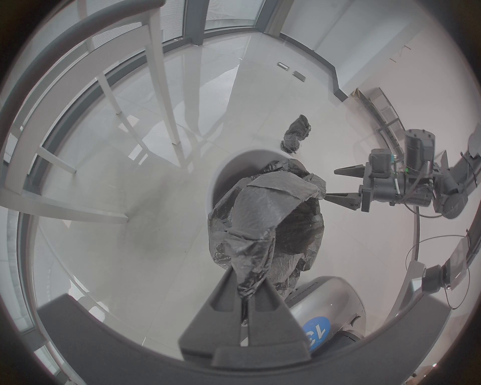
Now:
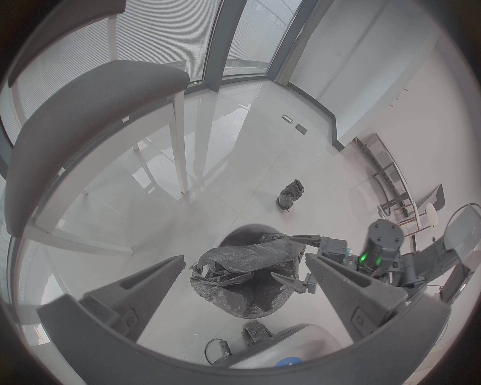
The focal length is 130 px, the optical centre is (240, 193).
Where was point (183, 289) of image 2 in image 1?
[188, 249]
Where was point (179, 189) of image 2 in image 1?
[169, 141]
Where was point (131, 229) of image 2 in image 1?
[123, 193]
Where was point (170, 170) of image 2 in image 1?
[158, 124]
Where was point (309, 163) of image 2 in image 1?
[311, 109]
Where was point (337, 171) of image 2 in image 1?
[341, 120]
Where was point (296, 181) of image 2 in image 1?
[302, 117]
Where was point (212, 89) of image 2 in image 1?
[195, 43]
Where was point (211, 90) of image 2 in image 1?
[194, 44]
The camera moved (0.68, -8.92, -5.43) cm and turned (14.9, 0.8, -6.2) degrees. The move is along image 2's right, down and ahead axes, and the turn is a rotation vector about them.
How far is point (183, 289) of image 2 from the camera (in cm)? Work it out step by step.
In image 1: (188, 249)
Lens distortion: too large to triangulate
Estimated depth ≈ 37.4 cm
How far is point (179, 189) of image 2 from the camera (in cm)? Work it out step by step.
In image 1: (169, 141)
Lens distortion: too large to triangulate
Estimated depth ≈ 53.3 cm
